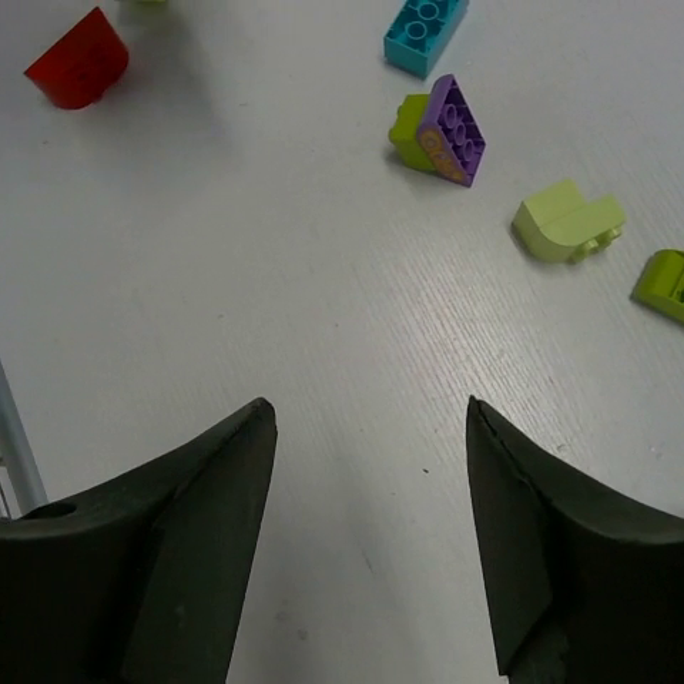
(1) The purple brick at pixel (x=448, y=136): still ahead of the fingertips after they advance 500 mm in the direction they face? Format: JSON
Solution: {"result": false}
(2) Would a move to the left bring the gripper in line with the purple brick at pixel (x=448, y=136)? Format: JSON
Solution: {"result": false}
